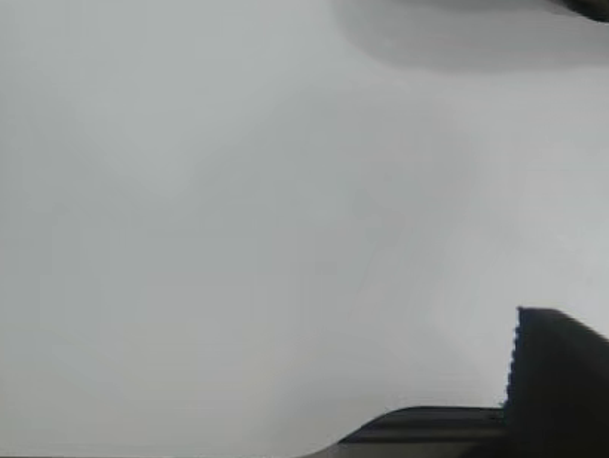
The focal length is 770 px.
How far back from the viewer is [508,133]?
35.7 centimetres

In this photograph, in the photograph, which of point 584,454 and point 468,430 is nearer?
point 584,454

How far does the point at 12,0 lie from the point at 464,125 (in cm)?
20.7

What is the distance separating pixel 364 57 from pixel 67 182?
5.62 inches

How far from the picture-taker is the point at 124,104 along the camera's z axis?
1.074ft

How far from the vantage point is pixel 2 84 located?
1.044ft

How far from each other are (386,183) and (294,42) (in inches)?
2.98

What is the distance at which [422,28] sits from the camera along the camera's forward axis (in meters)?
0.349

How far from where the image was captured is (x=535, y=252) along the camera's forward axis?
0.360 metres

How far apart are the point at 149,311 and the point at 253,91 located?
10.7 cm

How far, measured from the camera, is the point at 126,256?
32.8 cm

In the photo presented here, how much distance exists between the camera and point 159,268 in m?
0.331

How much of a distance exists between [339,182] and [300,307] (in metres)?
0.058

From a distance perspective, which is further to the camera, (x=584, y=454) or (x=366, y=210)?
(x=366, y=210)

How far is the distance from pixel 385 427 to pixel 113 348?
0.412 feet

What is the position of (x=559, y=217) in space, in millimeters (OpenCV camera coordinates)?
(116, -6, 362)

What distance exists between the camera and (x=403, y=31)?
13.70 inches

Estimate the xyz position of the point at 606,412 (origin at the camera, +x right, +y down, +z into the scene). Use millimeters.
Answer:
(38, 23, 101)

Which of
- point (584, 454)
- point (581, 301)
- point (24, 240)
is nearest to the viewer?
point (584, 454)

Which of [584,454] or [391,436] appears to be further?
[391,436]

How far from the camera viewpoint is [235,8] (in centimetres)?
33.5

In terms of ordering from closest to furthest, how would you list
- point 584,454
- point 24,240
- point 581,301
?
1. point 584,454
2. point 24,240
3. point 581,301

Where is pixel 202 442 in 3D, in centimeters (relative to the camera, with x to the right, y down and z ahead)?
(-4.4, 9.2, 33.5)
